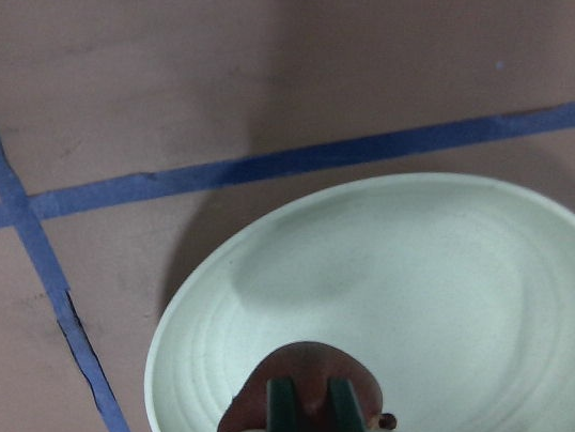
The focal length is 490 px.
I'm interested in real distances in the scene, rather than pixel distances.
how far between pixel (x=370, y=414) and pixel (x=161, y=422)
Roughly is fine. 0.10m
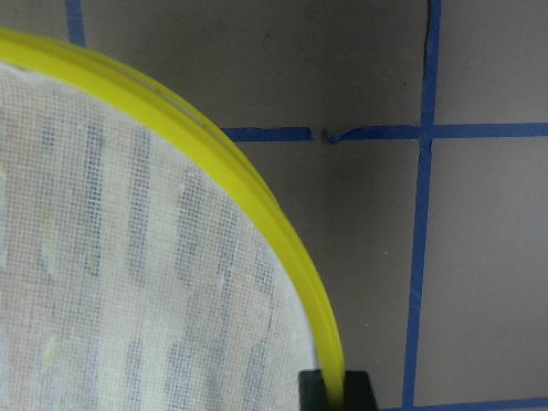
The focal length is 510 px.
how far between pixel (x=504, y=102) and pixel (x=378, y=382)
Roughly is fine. 0.25m
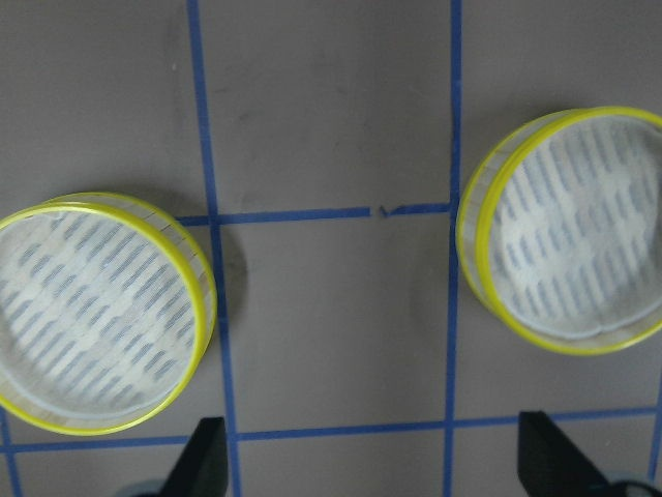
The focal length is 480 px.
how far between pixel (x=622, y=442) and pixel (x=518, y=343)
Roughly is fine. 0.18m
